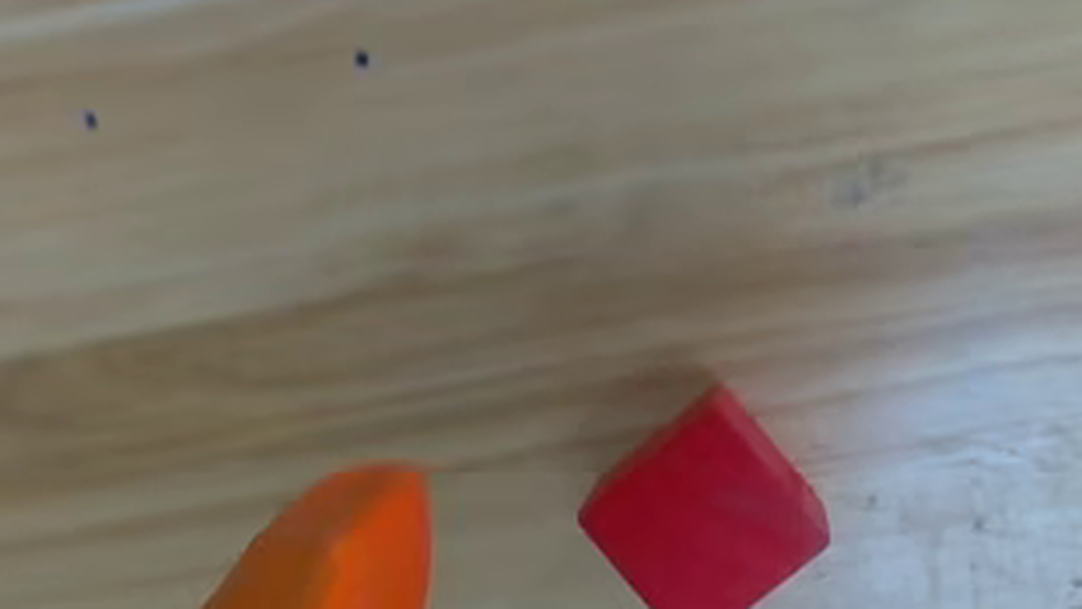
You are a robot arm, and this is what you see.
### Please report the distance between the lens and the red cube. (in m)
Depth: 0.297 m.

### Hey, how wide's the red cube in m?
Somewhere near 0.042 m.

